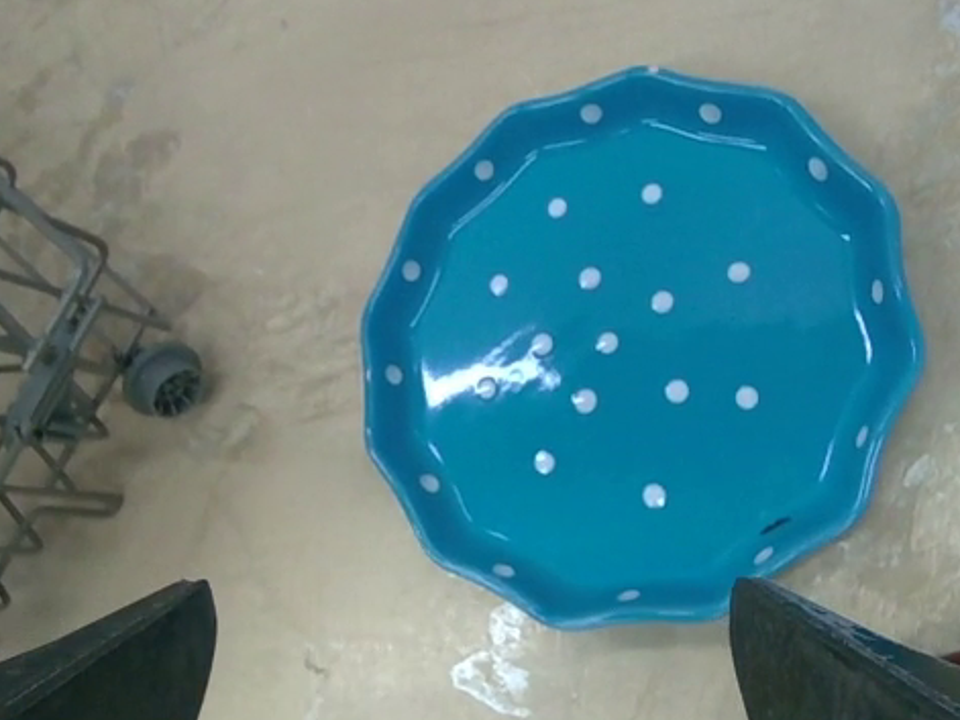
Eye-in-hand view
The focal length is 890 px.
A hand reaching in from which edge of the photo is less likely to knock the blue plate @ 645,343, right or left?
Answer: left
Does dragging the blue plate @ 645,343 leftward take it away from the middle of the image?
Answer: no
